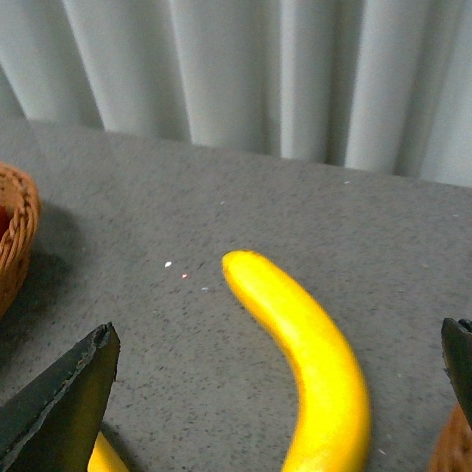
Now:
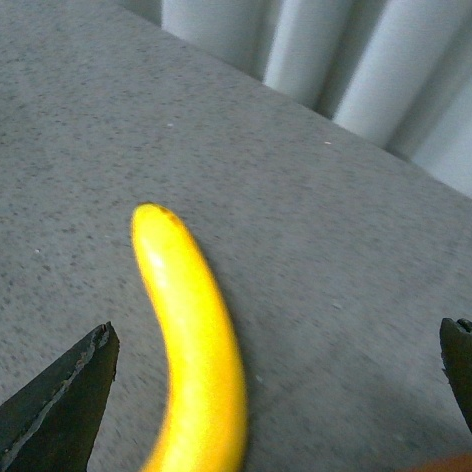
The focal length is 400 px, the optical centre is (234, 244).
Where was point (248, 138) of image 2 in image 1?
[285, 196]
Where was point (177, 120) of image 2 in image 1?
[227, 198]
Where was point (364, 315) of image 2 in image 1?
[426, 291]
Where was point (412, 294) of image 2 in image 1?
[459, 267]
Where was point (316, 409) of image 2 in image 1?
[414, 366]
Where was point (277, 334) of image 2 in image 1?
[361, 322]
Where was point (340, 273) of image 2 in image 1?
[394, 267]
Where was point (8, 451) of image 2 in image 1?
on the gripper
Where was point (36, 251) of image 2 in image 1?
[154, 311]
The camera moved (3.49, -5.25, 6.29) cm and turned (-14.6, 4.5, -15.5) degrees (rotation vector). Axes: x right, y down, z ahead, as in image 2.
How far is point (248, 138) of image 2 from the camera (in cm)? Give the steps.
In image 1: (285, 196)
Lens distortion: small
Corrected for the turn = (285, 196) rotated by (14.6, -4.5, 15.5) degrees = (281, 101)
Disparity in y = 101 - 138 = -37 px
Pixels from centre = 101 - 244 = -143 px
Depth = (focal length · move down - pixels from centre · move ahead) / disparity = (400 · (-5.25) - (-143) · 6.29) / (-37) = (-2100 - (-899.47)) / (-37) = -1200.53 / (-37) = 32.4 cm
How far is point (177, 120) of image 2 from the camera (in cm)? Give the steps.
In image 1: (227, 198)
Lens distortion: small
Corrected for the turn = (227, 198) rotated by (14.6, -4.5, 15.5) degrees = (222, 85)
Disparity in x = 222 - 177 = 45 px
Pixels from centre = 222 - 234 = -12 px
Depth = (focal length · move right - pixels from centre · move ahead) / disparity = (400 · 3.49 - (-12) · 6.29) / 45 = (1396 - (-75.48)) / 45 = 1471.48 / 45 = 32.7 cm
